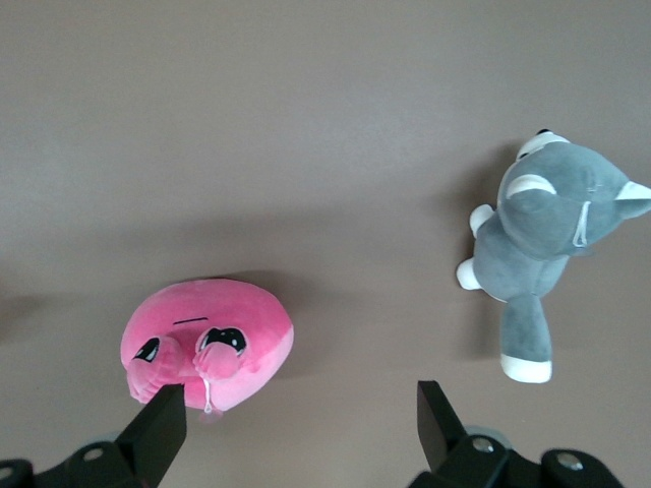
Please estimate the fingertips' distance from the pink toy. 21.6 cm
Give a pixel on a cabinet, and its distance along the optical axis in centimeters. No cabinet in view
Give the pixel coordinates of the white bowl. White bowl not visible
